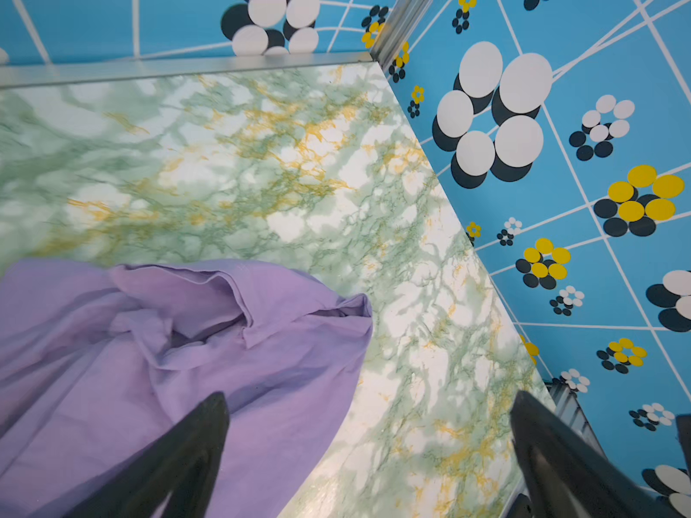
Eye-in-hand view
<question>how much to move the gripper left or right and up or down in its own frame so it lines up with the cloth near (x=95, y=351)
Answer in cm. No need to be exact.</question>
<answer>Left 21 cm, down 9 cm.</answer>
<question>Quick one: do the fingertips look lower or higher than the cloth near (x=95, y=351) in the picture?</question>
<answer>Lower.</answer>
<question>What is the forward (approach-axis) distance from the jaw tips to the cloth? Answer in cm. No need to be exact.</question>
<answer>Approx. 11 cm.</answer>
